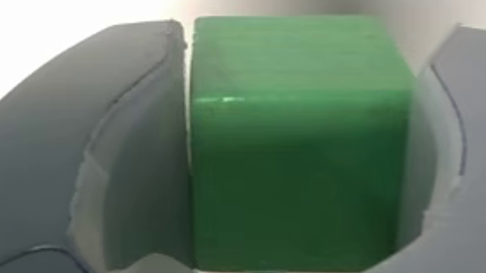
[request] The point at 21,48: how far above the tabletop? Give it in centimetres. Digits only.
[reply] 0.0
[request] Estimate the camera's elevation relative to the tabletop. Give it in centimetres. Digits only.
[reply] 26.0
